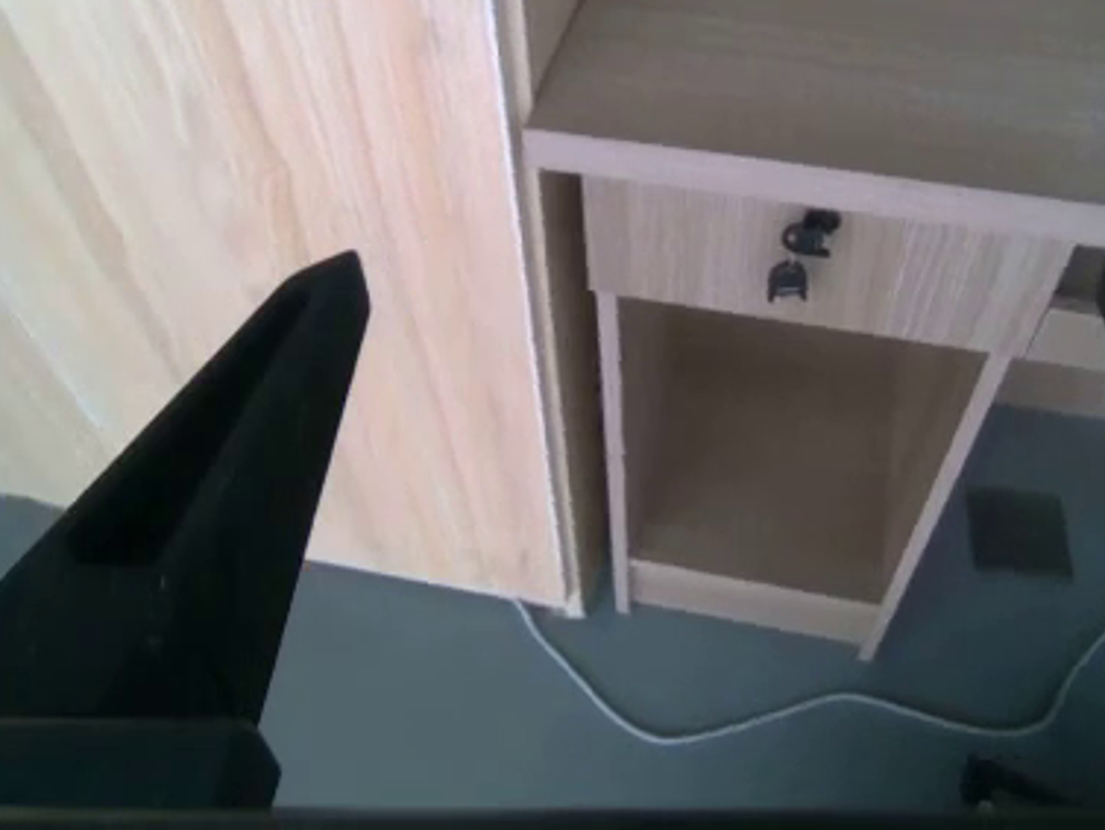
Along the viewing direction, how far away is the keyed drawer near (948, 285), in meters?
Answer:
0.57 m
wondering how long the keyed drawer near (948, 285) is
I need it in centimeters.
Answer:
28 cm
